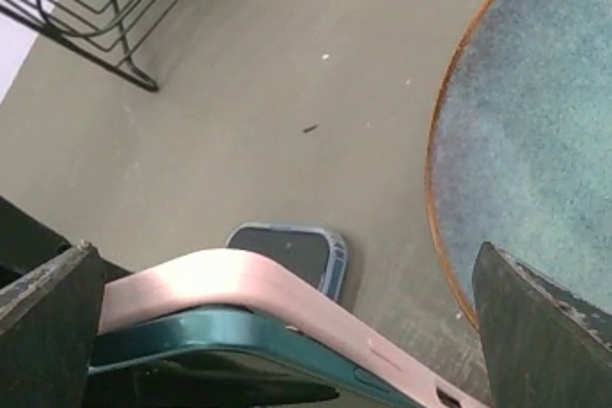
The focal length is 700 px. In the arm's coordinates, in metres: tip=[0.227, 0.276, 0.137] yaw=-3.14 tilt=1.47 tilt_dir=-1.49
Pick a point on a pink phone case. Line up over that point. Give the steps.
Pink phone case: pixel (222, 275)
Where the gripper would land: (292, 265)
Offset right in the picture ≈ -0.004 m
Offset up in the picture ≈ -0.008 m
Picture right, in the arm's axes = (cos(yaw), sin(yaw)) = (cos(-3.14), sin(-3.14)) = (-1.000, -0.002)
Picture up, in the arm's axes = (-sin(yaw), cos(yaw)) = (0.002, -1.000)
Move = offset right * picture right + offset up * picture up = -0.004 * (-1.000, -0.002) + (-0.008) * (0.002, -1.000) = (0.004, 0.008) m
New position = tip + move = (0.227, 0.276) + (0.004, 0.008) = (0.231, 0.284) m
Length of the move = sqrt(0.004^2 + 0.008^2) = 0.009 m
Lined up before moving (within 0.02 m)? 0.009 < 0.02, so yes
